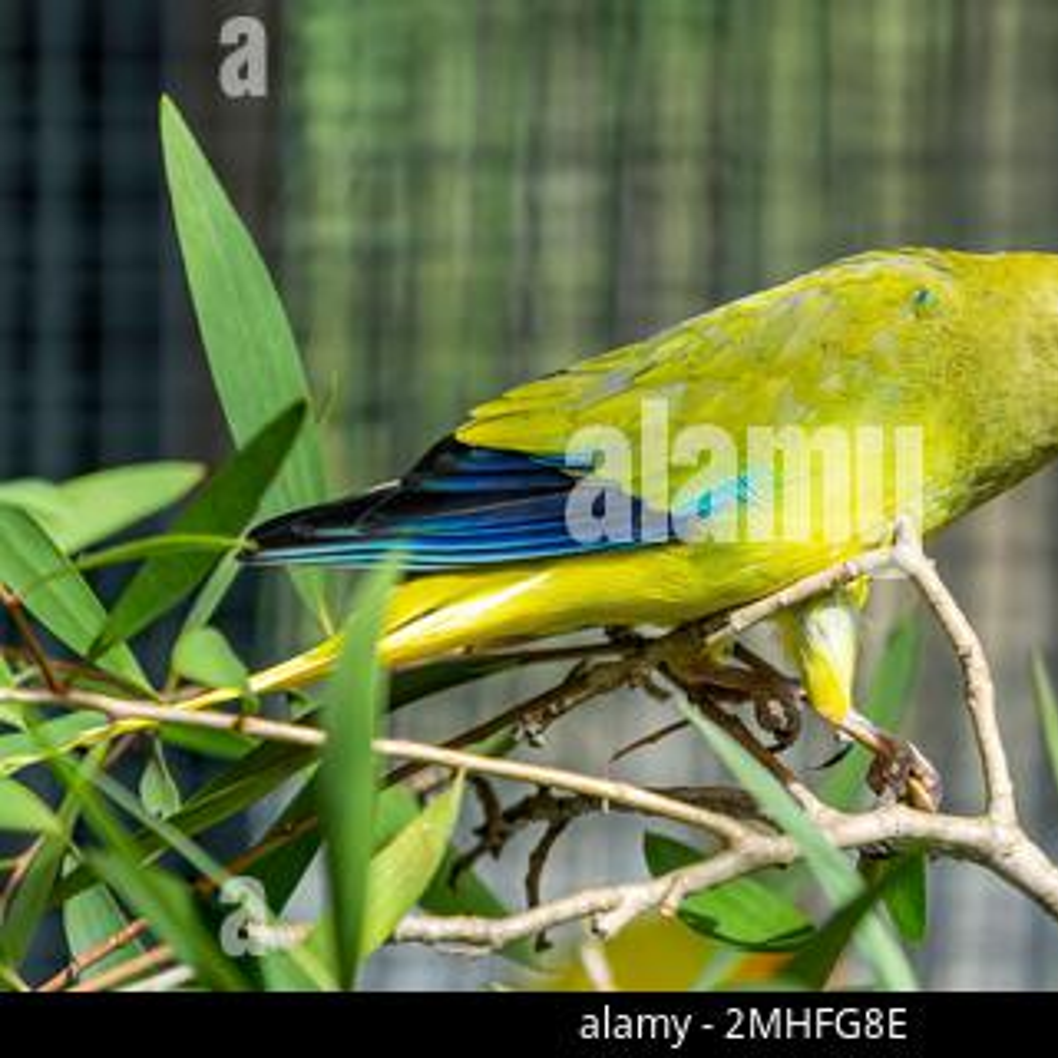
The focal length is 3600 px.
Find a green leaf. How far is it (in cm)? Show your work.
Position in the image: (239, 322)
Edges: (166, 104), (319, 613)
Size in the image = √((319 - 166)² + (613 - 104)²) = 531 px
Real size ≈ 8.2 cm
Depth = focal length × real size / size in the image = 3600 × 8.2 / 531 = 55.6 cm
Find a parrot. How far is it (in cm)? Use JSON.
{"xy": [712, 398], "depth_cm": 66.5}
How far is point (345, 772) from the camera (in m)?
0.46
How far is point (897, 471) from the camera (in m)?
0.68
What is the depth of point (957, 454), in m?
0.70
